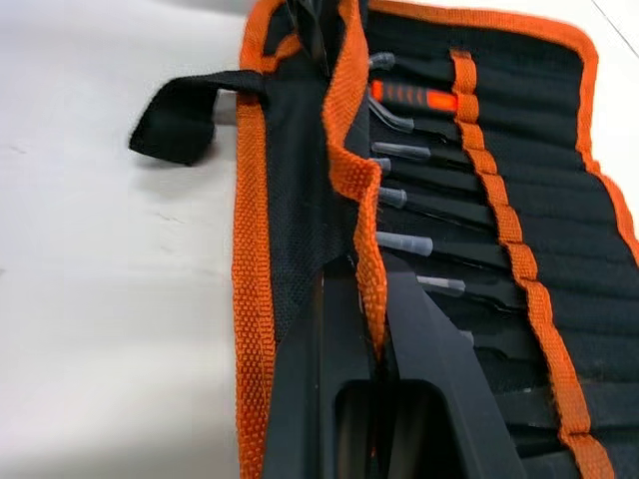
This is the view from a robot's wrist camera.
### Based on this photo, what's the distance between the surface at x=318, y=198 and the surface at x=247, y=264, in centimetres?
about 3.0 cm

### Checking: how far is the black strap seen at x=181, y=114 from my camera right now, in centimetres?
about 12.3 cm

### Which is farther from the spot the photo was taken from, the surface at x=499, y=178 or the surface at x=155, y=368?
the surface at x=499, y=178

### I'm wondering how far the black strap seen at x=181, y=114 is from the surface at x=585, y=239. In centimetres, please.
about 14.7 cm

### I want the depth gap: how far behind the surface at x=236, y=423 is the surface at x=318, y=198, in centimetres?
about 2.5 cm

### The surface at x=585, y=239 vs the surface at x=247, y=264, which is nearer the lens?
the surface at x=247, y=264

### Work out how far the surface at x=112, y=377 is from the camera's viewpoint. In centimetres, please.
about 9.6 cm

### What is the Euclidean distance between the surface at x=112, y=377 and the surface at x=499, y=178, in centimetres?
about 14.2 cm

